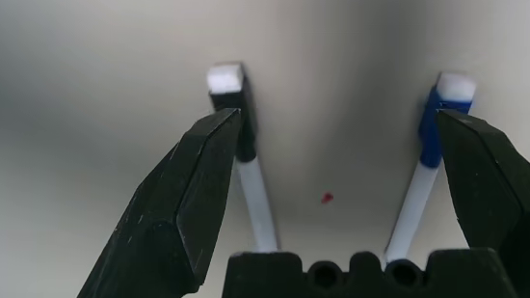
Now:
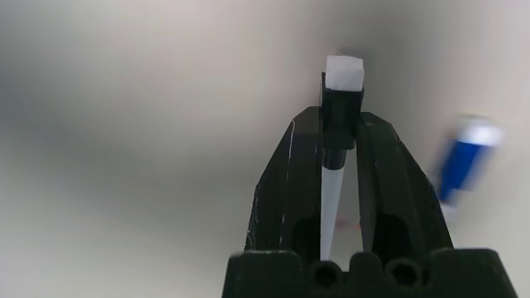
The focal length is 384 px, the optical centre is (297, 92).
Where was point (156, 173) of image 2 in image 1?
[138, 162]
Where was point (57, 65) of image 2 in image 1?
[18, 60]
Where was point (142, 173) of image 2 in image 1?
[124, 163]
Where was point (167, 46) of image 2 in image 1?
[125, 29]
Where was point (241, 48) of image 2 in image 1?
[202, 24]
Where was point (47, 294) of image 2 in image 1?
[55, 290]
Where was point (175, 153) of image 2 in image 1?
[154, 141]
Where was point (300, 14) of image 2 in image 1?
out of view
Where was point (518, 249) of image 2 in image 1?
hidden
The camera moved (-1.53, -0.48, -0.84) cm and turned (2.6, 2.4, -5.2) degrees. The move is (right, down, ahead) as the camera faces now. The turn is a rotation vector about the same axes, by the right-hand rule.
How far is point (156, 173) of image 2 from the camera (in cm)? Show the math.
Same point in image 1: (138, 162)
Lens distortion: small
Without the rotation = (138, 162) rotated by (-2.6, -2.4, 5.2) degrees = (111, 166)
Parallax in x = 111 − 156 = -45 px
Pixels from centre = 111 − 297 = -186 px
Depth = (focal length × move right − pixels from centre × move ahead) ÷ parallax = (384 × (-1.53) − (-186) × (-0.84)) ÷ (-45) = (-587.52 − 156.24) ÷ (-45) = -743.76 ÷ (-45) = 16.5 cm
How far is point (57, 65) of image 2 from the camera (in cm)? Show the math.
Same point in image 1: (18, 60)
Lens distortion: small
Without the rotation = (18, 60) rotated by (-2.6, -2.4, 5.2) degrees = (-3, 50)
Parallax in x = -3 − 57 = -60 px
Pixels from centre = -3 − 297 = -300 px
Depth = (focal length × move right − pixels from centre × move ahead) ÷ parallax = (384 × (-1.53) − (-300) × (-0.84)) ÷ (-60) = (-587.52 − 252) ÷ (-60) = -839.52 ÷ (-60) = 14.0 cm
